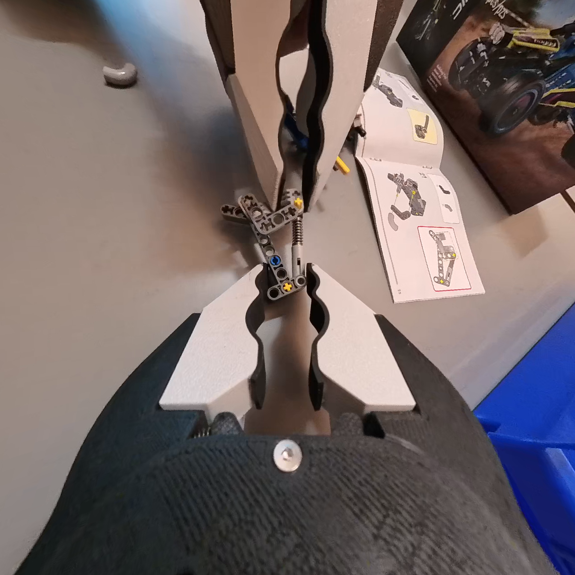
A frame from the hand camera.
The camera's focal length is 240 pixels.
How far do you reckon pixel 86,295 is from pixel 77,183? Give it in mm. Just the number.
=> 67
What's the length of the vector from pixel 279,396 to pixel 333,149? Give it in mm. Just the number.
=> 140
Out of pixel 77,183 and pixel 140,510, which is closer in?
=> pixel 140,510
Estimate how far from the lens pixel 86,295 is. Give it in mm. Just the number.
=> 123
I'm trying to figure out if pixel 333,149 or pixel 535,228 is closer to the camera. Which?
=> pixel 333,149
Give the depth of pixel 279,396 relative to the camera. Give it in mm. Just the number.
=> 137
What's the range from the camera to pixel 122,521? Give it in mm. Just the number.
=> 41
